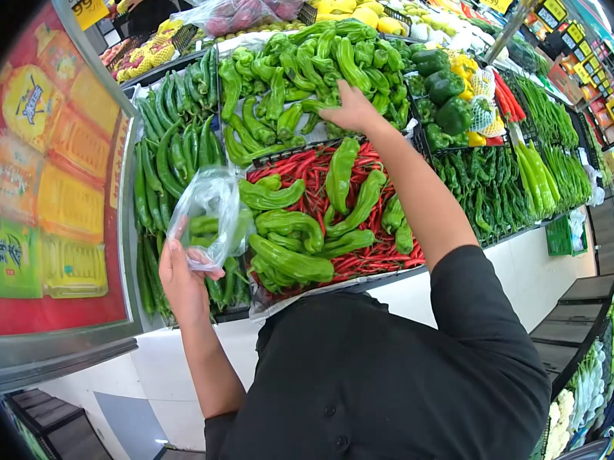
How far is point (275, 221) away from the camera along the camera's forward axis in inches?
18.41

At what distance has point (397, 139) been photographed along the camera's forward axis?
322mm

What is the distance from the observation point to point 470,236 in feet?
0.866

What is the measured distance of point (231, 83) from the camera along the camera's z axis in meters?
0.512

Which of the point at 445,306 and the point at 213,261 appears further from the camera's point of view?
the point at 213,261

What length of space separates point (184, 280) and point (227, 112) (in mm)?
442

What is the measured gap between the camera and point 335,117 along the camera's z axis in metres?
0.393

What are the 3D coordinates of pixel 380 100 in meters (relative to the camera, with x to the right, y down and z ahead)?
(0.192, -0.354, 0.550)

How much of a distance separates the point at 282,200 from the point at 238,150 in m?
0.207

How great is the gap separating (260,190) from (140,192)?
28.6 centimetres

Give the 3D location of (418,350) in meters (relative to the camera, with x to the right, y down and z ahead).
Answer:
(0.114, 0.125, 0.202)

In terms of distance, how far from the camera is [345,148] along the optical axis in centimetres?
45.7

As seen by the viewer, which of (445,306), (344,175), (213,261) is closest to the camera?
(445,306)

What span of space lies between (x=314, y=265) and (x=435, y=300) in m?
0.257

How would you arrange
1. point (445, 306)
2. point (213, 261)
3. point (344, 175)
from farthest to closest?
point (344, 175) → point (213, 261) → point (445, 306)

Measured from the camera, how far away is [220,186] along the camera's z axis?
347 millimetres

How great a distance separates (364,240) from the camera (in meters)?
0.467

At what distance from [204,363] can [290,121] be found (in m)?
0.532

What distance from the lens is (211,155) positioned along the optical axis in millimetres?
506

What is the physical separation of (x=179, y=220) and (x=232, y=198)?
91 millimetres

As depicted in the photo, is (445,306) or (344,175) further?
(344,175)

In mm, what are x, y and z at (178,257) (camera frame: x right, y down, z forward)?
(-173, 36, 283)
